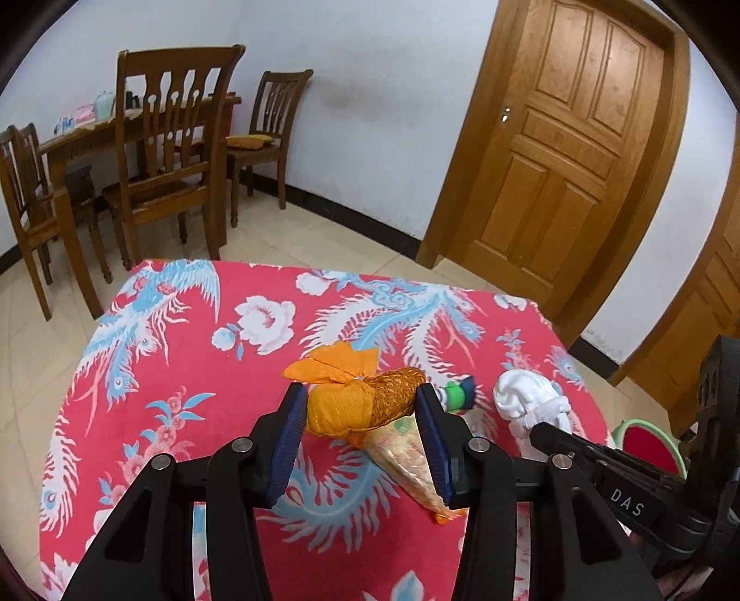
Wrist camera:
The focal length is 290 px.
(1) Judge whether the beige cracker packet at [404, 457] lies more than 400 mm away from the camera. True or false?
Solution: false
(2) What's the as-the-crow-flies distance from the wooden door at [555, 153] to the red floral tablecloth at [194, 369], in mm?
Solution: The distance separating the wooden door at [555, 153] and the red floral tablecloth at [194, 369] is roughly 1595 mm.
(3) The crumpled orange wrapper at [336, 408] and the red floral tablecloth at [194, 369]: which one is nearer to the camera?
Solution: Of the crumpled orange wrapper at [336, 408] and the red floral tablecloth at [194, 369], the one in front from the camera's view is the crumpled orange wrapper.
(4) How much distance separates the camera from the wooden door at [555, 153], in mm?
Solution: The wooden door at [555, 153] is at a depth of 1004 mm.
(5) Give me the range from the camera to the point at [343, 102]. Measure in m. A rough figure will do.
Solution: The point at [343, 102] has a depth from the camera of 1.25 m.
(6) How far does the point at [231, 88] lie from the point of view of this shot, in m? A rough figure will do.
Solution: The point at [231, 88] has a depth from the camera of 1.43 m.
